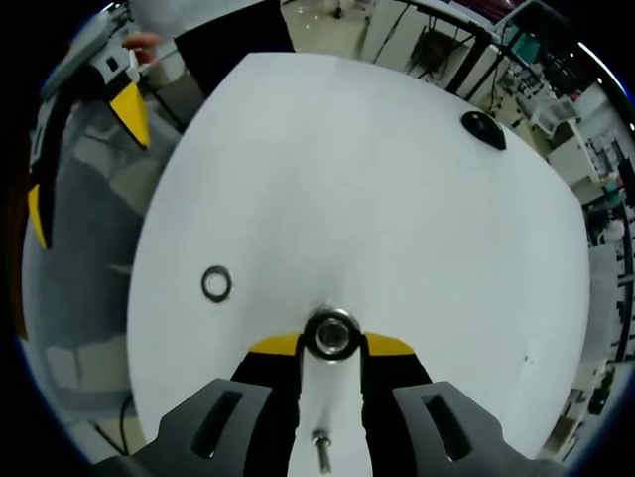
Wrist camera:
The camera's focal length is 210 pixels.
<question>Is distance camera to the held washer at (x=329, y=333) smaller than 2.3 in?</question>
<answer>no</answer>
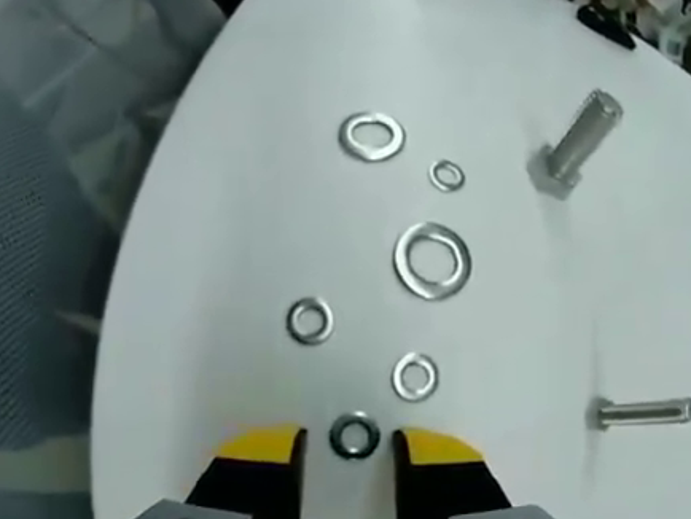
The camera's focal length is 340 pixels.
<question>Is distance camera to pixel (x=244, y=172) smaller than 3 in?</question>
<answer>no</answer>
